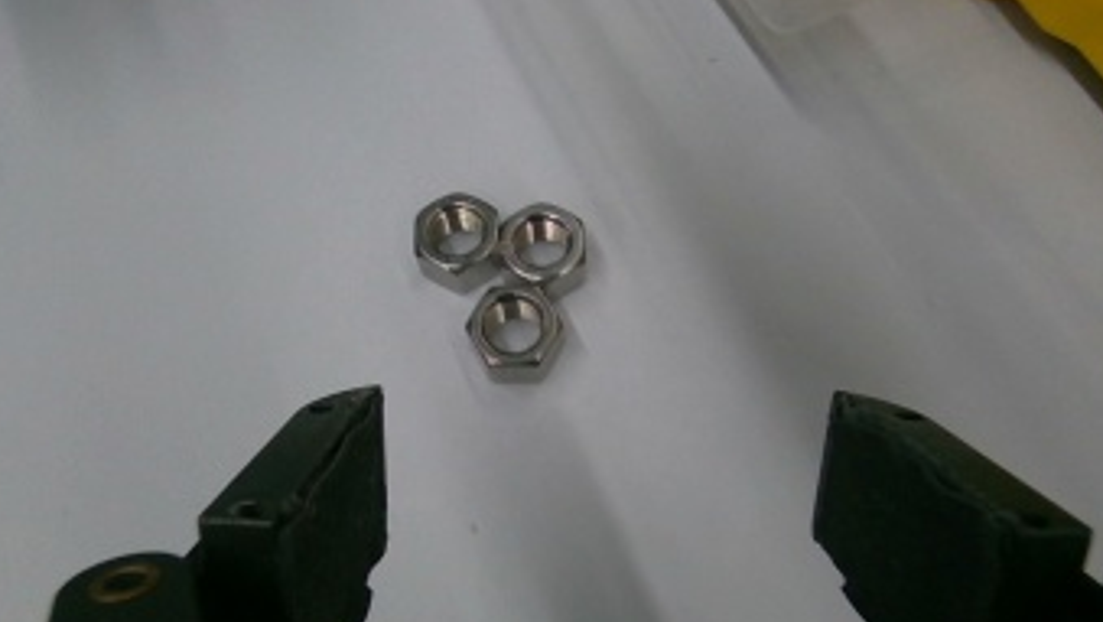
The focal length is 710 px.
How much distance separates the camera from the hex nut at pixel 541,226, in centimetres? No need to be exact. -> 18 centimetres.
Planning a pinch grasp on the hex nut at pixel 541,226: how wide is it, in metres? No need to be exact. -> 0.02 metres.
